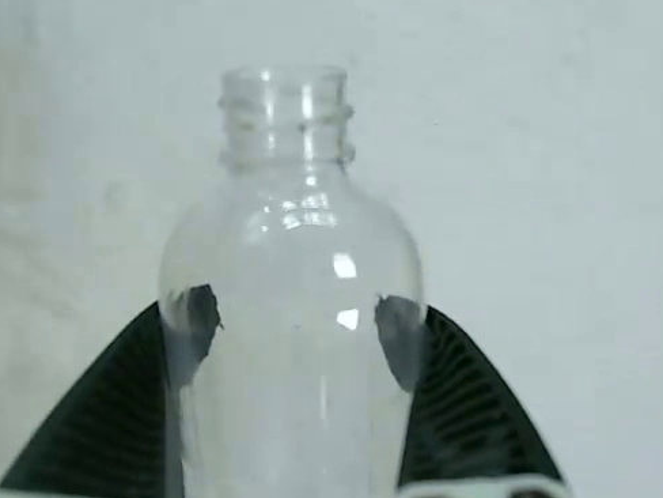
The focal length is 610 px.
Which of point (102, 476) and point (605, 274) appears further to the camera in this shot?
point (605, 274)

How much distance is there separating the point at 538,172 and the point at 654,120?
0.074m

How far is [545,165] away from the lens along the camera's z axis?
31.3 centimetres

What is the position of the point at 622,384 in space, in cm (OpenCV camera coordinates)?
(15.4, 7.2, 32.8)

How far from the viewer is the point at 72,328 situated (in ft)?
0.858

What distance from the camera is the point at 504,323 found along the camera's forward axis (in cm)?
31.0

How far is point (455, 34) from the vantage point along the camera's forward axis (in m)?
0.299

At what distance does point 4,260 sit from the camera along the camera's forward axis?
0.834 ft

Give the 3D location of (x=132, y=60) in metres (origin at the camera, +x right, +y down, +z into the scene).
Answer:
(-0.086, -0.081, 0.264)

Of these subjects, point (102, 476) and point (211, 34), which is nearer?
point (102, 476)

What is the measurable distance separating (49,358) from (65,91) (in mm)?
113

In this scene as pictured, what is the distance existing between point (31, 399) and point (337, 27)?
0.212 m

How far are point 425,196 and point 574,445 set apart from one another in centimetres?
15.2

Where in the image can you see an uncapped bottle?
[287, 163]

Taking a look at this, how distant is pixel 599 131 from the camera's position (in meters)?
0.320

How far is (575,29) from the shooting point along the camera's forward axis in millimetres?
315

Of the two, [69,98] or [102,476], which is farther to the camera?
[69,98]

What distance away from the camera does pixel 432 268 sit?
0.300 meters
